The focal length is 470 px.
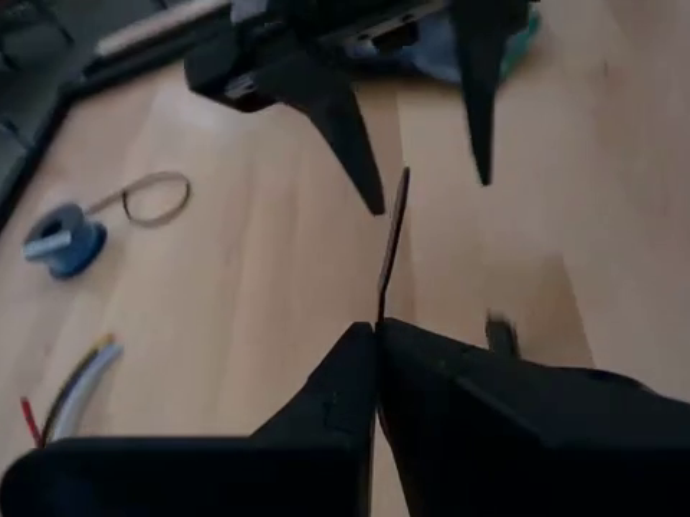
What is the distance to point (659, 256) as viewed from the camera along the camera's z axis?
242 millimetres

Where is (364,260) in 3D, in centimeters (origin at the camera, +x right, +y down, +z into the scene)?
(1.3, 0.2, 31.3)

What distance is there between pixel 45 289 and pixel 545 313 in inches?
16.86

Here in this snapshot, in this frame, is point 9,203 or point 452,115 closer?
point 452,115

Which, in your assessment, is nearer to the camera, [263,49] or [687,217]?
[263,49]

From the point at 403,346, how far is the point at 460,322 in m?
0.19

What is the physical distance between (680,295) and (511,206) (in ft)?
0.34

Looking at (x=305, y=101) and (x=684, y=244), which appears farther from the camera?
(x=684, y=244)

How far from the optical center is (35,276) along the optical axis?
1.467 feet

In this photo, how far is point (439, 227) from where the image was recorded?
30.6cm

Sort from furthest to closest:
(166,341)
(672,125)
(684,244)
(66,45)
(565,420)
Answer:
(66,45)
(166,341)
(672,125)
(684,244)
(565,420)

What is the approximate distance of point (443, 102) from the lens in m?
0.37

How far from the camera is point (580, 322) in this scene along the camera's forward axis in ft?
0.78

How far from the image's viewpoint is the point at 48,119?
62.2 cm

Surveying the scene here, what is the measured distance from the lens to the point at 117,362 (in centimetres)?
34.2

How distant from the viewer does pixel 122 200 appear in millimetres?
468

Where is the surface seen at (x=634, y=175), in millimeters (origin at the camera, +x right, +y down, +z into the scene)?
(170, -48, 275)

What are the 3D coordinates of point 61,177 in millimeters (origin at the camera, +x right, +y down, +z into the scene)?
(-339, -97, 545)

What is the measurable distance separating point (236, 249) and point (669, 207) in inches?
11.25

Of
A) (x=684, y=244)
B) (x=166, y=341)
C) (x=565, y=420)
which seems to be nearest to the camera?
(x=565, y=420)

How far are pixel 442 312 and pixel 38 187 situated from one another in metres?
0.53

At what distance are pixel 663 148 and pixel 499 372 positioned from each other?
28.3 cm

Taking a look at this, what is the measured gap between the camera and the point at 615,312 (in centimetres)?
23.4
